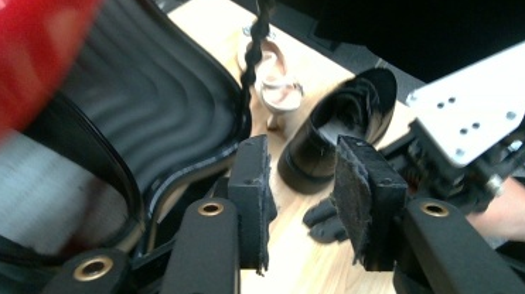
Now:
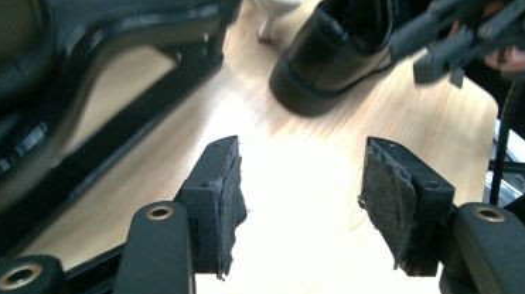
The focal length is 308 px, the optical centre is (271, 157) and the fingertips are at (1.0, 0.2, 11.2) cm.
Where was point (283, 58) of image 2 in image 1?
[286, 151]
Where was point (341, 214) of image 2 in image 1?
[338, 276]
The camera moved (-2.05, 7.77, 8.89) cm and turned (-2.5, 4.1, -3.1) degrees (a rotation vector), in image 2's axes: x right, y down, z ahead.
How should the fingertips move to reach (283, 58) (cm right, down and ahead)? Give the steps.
In image 1: (286, 151)
Lens distortion: small
Without the rotation = (286, 151) rotated by (2.5, -4.1, 3.1) degrees = (265, 138)
Parallax in y = 138 - 58 = 80 px
Pixels from centre = 138 - 157 = -19 px
Depth = (focal length × move down - pixels from centre × move ahead) / parallax = (308 × 7.77 - (-19) × 8.89) / 80 = (2393.16 - (-168.91)) / 80 = 2562.07 / 80 = 32.0 cm
Right of the camera = (x - centre x) × depth / focal length = (283 - 271) × 32.0 / 308 = 1.2 cm
Down from the camera = (y - centre y) × depth / focal length = (58 - 157) × 32.0 / 308 = -10.3 cm
Offset = (right, down, depth) - fingertips = (1.2, -10.3, 32.0) - (1.0, 0.2, 11.2) = (0.2, -10.5, 20.8) cm
Is that point where the fingertips would close? no
